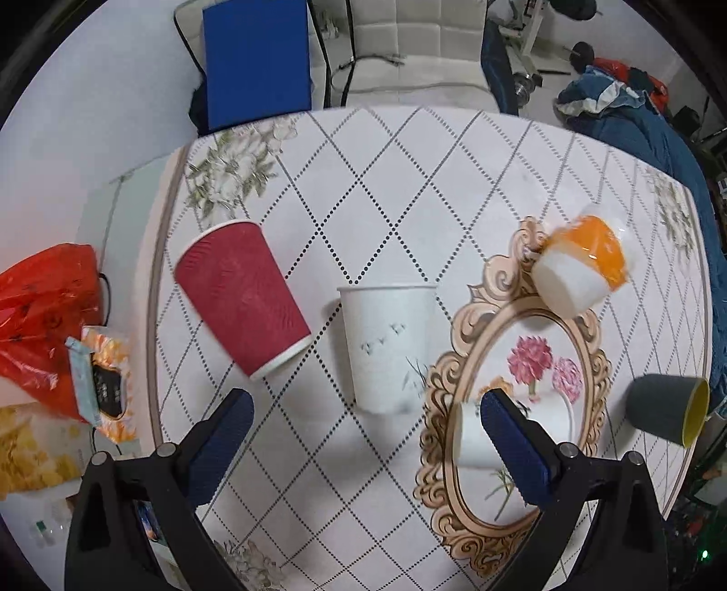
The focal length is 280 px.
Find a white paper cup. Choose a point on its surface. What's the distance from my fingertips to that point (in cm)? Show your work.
Where the fingertips would meet: at (364, 381), depth ≈ 13.1 cm
White paper cup: at (386, 346), depth ≈ 18.6 cm
Forward = object depth - fingertip depth = 18.6 - 13.1 = 5.5 cm
Right of the fingertips ≈ 1.5 cm
Down from the fingertips ≈ -1.0 cm
Straight-line distance = √(forward² + right² + down²) = √(5.5² + 1.5² + (-1.0)²) = 5.8 cm
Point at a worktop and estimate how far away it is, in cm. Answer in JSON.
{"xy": [391, 191], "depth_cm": 25.7}
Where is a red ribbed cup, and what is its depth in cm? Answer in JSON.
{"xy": [241, 296], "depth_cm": 19.2}
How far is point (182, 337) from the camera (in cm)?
26.9
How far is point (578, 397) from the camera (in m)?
0.220
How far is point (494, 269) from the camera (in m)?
0.241
